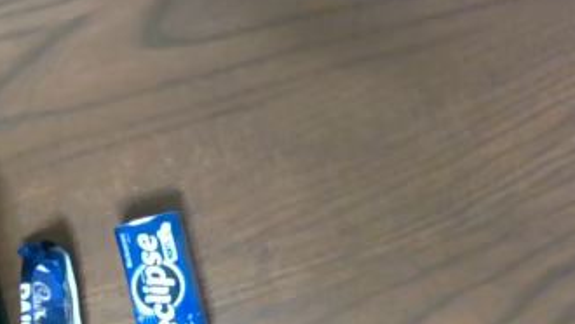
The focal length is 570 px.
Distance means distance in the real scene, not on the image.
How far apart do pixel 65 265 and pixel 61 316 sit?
0.101 feet

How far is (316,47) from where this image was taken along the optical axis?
36.8 cm

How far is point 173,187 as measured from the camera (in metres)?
0.348

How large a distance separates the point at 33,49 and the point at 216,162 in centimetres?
14.7

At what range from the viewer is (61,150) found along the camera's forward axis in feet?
1.150

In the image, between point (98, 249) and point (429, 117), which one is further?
point (429, 117)

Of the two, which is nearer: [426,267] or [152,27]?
[426,267]

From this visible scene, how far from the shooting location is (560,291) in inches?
13.54

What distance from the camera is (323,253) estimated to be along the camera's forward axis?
34.3cm

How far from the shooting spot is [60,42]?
0.365m

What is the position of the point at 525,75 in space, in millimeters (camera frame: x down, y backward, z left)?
(-49, -368, -136)

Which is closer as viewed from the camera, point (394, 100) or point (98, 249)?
point (98, 249)

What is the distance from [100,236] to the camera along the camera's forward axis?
341mm

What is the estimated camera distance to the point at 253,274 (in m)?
0.339

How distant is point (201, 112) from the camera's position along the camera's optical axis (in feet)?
1.175

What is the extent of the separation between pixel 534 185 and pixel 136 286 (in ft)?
0.774

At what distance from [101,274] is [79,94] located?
0.119 meters

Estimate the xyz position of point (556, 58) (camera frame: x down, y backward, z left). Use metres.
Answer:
(-0.059, -0.371, -0.153)

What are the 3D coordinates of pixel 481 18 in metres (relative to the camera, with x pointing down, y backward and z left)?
(-0.084, -0.374, -0.113)

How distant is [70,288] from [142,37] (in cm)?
16.8

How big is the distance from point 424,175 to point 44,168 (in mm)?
236
